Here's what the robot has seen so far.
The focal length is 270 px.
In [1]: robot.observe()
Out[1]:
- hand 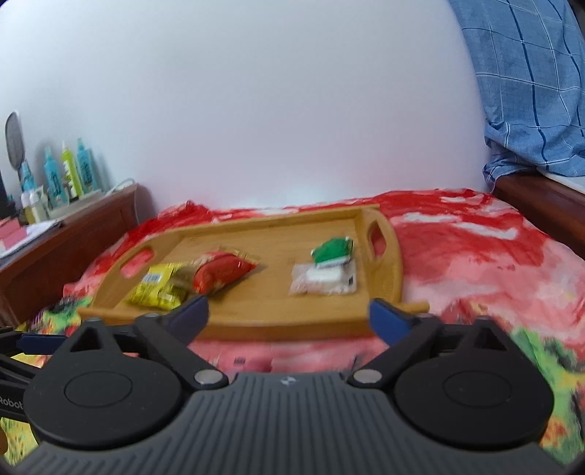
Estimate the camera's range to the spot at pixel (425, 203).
around 482 millimeters
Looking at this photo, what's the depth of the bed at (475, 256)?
around 269 millimeters
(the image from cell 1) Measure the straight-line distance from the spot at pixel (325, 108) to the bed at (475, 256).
around 459 millimeters
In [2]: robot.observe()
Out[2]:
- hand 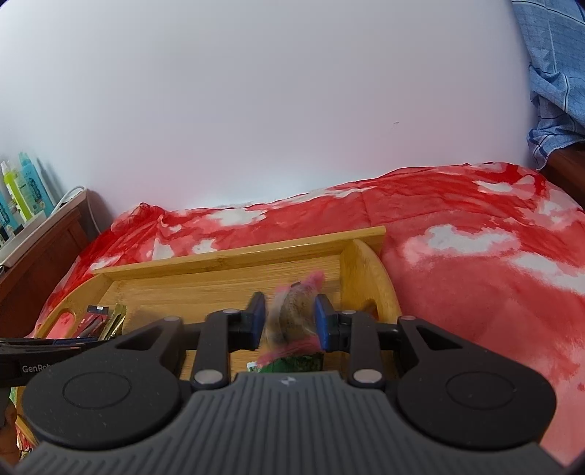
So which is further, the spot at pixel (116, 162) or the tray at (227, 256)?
the spot at pixel (116, 162)
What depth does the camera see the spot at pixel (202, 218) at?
around 445 millimeters
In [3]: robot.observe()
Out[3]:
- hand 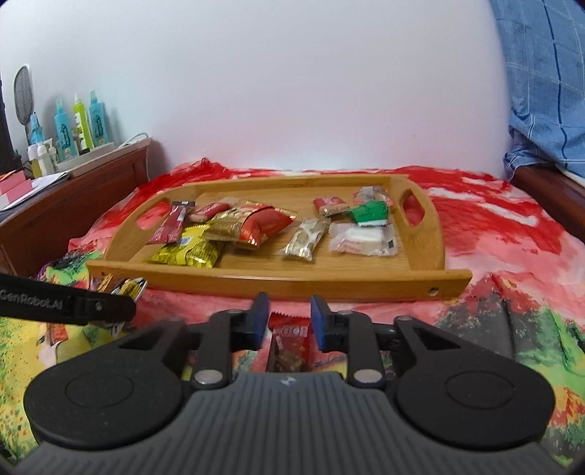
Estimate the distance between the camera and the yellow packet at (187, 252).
around 245 millimeters
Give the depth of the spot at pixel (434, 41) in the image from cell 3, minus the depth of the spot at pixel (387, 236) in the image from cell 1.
160 millimeters
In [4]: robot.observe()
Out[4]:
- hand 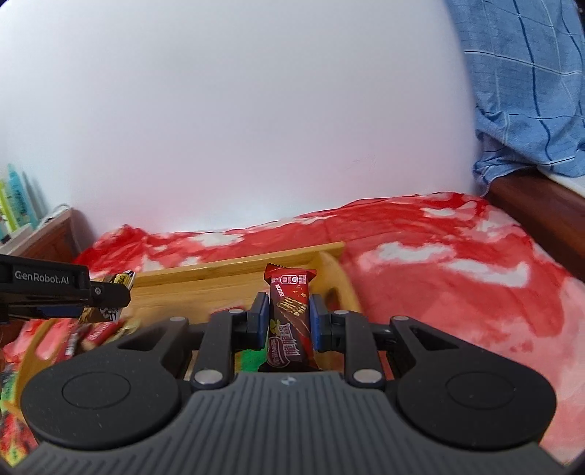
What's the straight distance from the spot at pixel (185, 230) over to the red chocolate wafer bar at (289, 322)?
around 509 millimeters
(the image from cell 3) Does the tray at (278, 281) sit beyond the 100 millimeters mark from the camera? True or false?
true
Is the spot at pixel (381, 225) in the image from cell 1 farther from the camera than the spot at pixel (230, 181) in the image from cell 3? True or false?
false
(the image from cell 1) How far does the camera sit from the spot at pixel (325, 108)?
around 574 millimeters
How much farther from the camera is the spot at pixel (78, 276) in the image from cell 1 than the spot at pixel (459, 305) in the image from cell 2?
307 millimeters
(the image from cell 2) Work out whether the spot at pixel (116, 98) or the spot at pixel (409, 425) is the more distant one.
the spot at pixel (116, 98)
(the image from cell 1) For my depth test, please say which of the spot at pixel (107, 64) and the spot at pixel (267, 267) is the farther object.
the spot at pixel (107, 64)
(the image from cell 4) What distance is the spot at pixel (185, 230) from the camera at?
around 573 millimeters
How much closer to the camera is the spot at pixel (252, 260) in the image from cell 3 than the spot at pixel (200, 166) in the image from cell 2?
228 millimeters
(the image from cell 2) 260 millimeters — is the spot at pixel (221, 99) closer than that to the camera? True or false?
false
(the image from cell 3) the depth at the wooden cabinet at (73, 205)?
around 434 millimeters
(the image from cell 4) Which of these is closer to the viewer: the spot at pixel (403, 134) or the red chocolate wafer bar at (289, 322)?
the red chocolate wafer bar at (289, 322)
